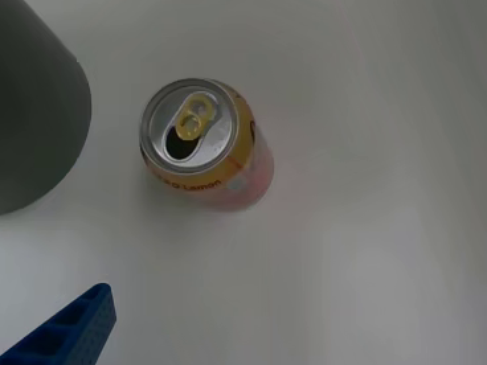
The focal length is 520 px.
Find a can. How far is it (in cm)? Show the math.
Position in the image: (213, 142)
Endpoints: (184, 191), (235, 92)
Apparent span = sqrt((235 - 184)^2 + (191 - 92)^2) = 111 px
Actual span: about 6.1 cm
Depth = focal length * actual span / apparent span = 520 * 6.1 / 111 = 28.6 cm
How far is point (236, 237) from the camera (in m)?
0.387
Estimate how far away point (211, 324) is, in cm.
37.3
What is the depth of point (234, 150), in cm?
27.9
